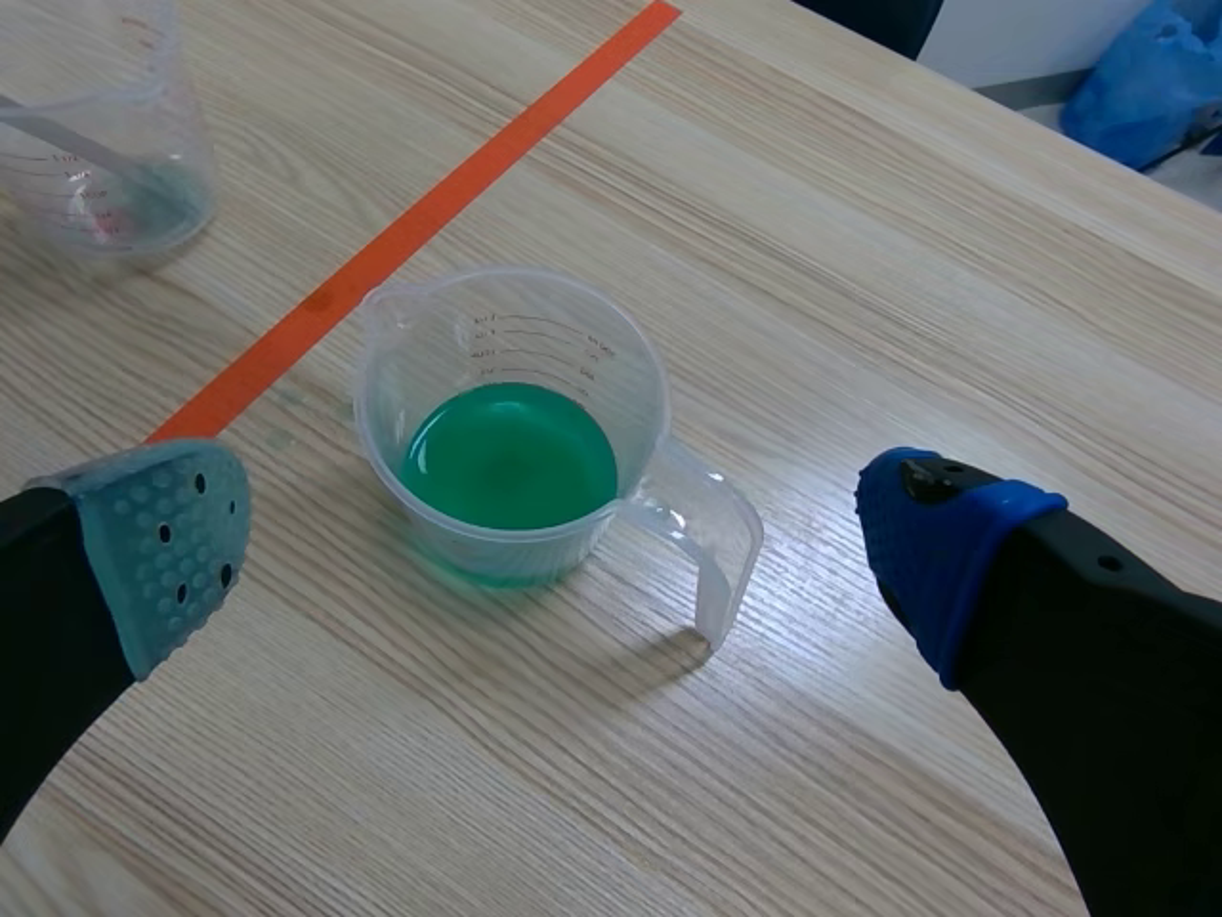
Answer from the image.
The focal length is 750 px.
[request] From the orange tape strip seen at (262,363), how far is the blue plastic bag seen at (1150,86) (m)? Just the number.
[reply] 1.856
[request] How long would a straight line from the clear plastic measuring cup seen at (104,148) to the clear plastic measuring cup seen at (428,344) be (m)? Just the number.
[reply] 0.146
